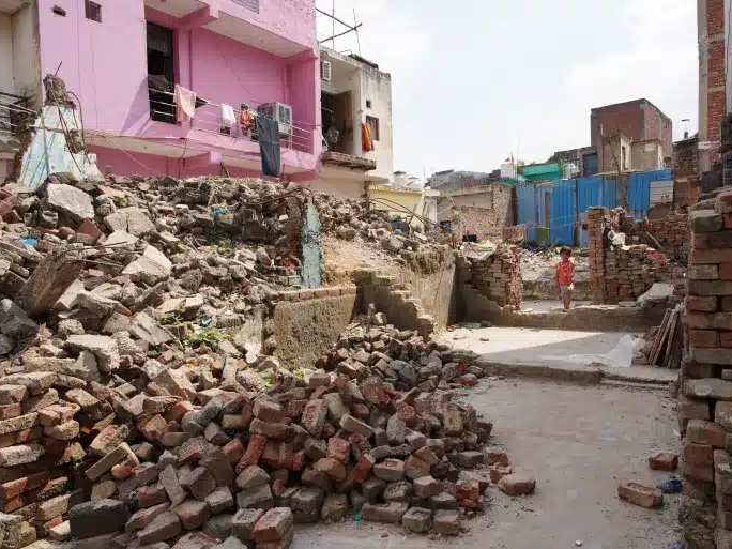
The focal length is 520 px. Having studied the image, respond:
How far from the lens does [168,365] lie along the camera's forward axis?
5.26 metres

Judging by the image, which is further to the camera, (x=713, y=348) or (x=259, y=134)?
(x=259, y=134)

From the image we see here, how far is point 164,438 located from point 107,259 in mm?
3024

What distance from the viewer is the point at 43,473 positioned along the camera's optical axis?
162 inches

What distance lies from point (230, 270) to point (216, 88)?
10077mm

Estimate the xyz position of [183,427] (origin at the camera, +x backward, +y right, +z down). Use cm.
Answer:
(-442, -154, 129)

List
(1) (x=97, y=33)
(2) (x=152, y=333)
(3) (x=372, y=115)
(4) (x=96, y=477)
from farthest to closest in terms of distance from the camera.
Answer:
(3) (x=372, y=115)
(1) (x=97, y=33)
(2) (x=152, y=333)
(4) (x=96, y=477)

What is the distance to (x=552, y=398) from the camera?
6.27 metres

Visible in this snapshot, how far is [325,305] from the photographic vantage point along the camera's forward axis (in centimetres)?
816

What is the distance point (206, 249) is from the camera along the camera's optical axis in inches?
328

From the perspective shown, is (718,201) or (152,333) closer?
(718,201)

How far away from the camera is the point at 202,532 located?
3.59 m

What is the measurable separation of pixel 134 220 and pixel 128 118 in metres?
6.59

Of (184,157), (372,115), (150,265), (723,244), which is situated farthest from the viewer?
(372,115)

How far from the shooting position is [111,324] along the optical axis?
5.31 meters

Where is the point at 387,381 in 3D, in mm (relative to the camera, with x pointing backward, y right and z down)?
(-6611, 279, 1359)

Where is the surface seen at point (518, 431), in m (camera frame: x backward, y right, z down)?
(-5.25, 1.54, 1.59)

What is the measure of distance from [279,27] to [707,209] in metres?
15.9

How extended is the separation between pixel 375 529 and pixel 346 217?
8.76 m

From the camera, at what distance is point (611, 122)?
29.7 meters

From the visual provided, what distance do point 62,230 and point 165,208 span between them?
201 cm

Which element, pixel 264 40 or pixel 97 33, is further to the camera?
pixel 264 40

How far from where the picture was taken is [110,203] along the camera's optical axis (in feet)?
25.7
